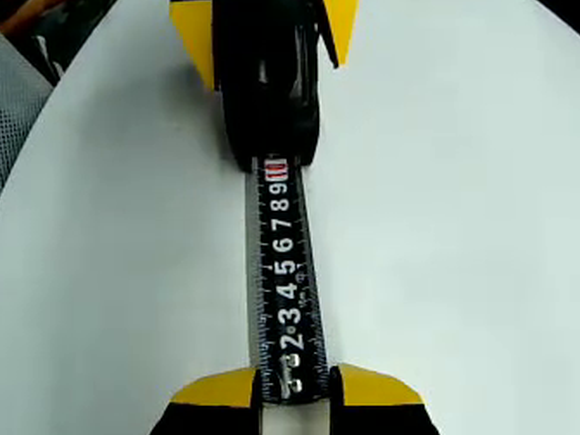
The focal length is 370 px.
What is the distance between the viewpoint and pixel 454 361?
128 mm

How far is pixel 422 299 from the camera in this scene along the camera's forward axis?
14.5 cm

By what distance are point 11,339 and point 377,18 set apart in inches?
13.95

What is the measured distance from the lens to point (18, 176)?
0.196m

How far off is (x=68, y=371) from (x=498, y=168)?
0.791ft

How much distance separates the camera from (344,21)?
164 mm

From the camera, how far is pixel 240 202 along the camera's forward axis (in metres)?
0.178

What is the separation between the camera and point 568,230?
0.155 m

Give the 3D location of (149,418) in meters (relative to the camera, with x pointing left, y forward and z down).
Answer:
(0.055, 0.121, 0.080)

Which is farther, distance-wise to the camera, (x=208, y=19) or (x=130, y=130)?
(x=130, y=130)

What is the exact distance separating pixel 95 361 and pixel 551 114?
0.310 metres

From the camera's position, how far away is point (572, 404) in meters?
0.107

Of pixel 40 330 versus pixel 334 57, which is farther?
pixel 334 57

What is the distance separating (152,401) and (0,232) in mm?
143

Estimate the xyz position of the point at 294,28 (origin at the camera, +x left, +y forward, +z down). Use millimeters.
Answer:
(-2, 145, -83)

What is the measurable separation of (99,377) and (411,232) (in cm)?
15.4

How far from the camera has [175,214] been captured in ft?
0.575

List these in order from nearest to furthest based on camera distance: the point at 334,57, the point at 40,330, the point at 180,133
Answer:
the point at 40,330, the point at 334,57, the point at 180,133

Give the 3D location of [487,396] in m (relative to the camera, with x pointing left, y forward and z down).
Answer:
(-0.078, 0.118, 0.073)

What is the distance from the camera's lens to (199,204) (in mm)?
178

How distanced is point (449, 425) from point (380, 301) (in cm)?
6.0

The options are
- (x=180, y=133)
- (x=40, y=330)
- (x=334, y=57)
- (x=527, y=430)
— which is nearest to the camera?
(x=527, y=430)

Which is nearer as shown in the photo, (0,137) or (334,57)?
(334,57)
